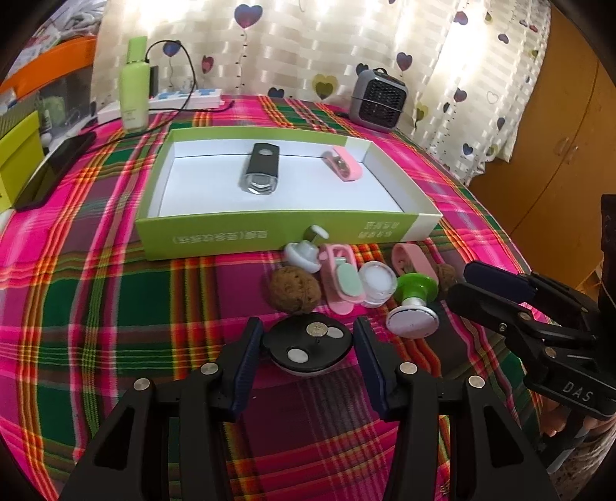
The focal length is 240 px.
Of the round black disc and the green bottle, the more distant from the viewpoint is the green bottle.
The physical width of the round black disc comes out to 40 mm.
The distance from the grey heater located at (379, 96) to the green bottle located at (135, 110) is 442 mm.
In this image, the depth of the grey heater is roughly 381 mm.
